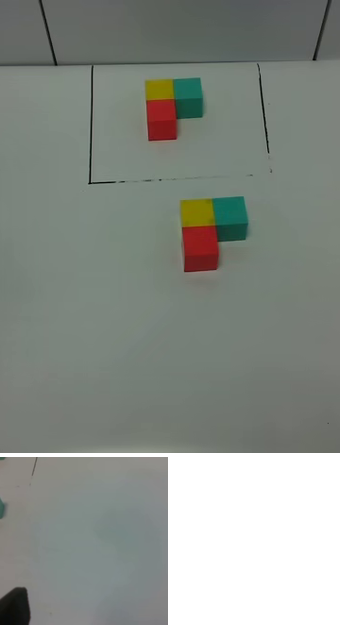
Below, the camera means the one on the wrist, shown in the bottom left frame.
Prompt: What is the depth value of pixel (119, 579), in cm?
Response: 37.8 centimeters

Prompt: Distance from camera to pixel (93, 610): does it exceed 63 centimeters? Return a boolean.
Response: False

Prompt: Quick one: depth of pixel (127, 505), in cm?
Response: 48.1 centimeters

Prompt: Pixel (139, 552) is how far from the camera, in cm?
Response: 40.9 centimeters

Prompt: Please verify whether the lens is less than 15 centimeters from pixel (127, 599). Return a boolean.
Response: False

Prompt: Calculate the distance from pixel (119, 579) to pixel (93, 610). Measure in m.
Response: 0.071 meters

